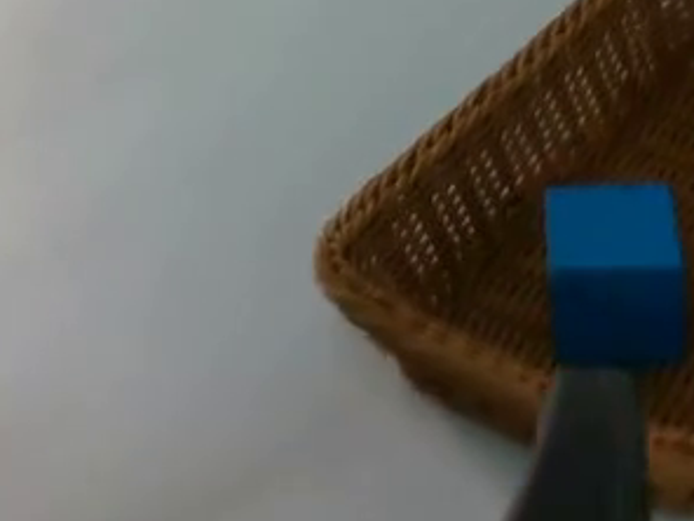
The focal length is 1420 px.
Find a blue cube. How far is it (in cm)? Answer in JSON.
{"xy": [617, 275], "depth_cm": 52.2}
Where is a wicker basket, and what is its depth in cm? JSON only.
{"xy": [627, 92], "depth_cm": 67.6}
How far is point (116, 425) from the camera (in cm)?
55.8
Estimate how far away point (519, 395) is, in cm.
48.3
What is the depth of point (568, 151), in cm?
64.6
